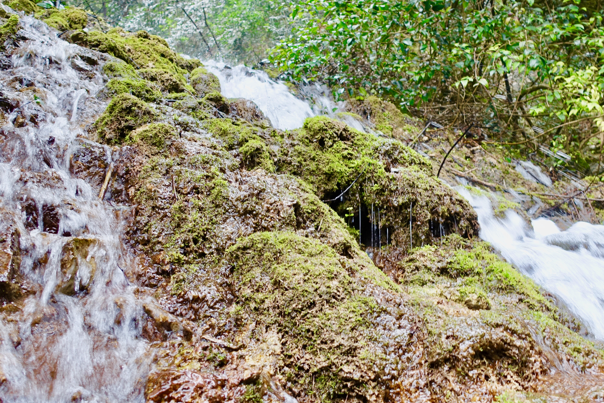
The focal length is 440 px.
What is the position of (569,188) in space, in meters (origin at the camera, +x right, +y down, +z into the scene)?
(4.89, -0.23, 7.43)

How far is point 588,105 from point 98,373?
5527 mm

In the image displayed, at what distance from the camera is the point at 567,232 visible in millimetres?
4946

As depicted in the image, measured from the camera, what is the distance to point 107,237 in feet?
9.69

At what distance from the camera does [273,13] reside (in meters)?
13.4

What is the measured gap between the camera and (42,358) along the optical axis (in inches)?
84.1

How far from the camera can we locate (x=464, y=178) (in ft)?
20.3

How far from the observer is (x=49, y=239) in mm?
2757

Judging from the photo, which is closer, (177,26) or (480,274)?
(480,274)

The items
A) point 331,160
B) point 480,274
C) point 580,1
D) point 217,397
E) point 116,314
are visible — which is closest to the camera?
point 217,397

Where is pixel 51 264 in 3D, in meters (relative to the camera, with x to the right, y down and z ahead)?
(-1.38, 0.35, 2.61)

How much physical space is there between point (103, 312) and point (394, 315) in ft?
5.09

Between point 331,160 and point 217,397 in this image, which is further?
point 331,160

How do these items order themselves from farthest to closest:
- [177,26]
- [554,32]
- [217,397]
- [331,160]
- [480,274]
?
[177,26], [554,32], [331,160], [480,274], [217,397]

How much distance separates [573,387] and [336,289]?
1249 mm

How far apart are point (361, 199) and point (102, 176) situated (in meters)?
2.04

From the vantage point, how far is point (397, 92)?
7431 millimetres

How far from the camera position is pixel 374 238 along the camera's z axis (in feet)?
11.9

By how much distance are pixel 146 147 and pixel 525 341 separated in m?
2.99

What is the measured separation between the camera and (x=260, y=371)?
6.84 feet

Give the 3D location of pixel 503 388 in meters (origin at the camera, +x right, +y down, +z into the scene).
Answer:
(0.95, 0.88, 1.97)

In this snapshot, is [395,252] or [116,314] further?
[395,252]

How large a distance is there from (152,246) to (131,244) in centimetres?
14
